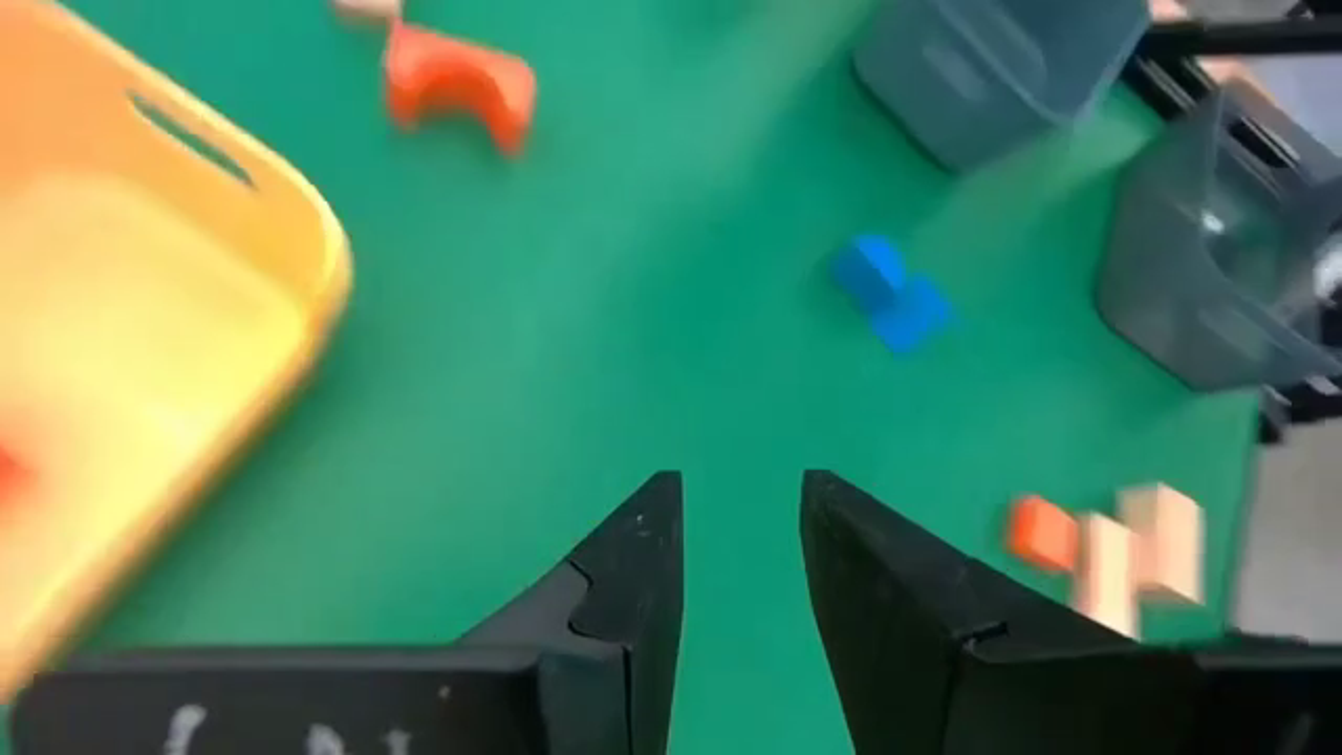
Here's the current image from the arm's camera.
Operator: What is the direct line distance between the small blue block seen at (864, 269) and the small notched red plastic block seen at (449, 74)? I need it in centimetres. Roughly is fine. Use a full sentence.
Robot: As the crow flies, the small blue block seen at (864, 269) to the small notched red plastic block seen at (449, 74) is 23 centimetres.
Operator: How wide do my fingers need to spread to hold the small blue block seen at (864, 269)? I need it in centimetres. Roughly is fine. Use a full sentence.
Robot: The small blue block seen at (864, 269) has a width of 4 centimetres.
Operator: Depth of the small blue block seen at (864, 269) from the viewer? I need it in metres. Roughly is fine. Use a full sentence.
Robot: Measured from the camera, the small blue block seen at (864, 269) is 0.37 metres away.
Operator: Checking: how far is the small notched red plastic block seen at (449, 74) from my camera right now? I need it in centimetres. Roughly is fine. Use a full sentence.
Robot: The depth of the small notched red plastic block seen at (449, 74) is 31 centimetres.
